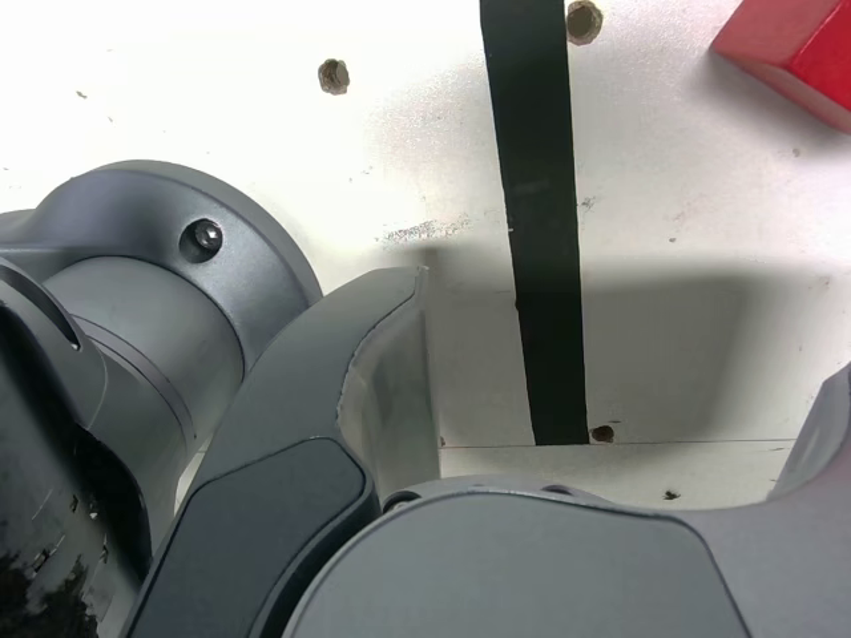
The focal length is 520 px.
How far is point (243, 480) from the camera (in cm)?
7.1
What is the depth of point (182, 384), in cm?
13.8
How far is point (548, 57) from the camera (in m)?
0.13
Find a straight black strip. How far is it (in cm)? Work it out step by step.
Pixel: (544, 239)
Endpoints: (508, 223), (575, 219)
Span in the image = sqrt((575 - 508)**2 + (223 - 219)**2) = 67 px
Actual span ~ 1.9 cm
Distance from the camera = focal length * actual span / span in the image = 520 * 1.9 / 67 = 14.7 cm
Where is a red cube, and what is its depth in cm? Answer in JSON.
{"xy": [797, 51], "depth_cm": 8.9}
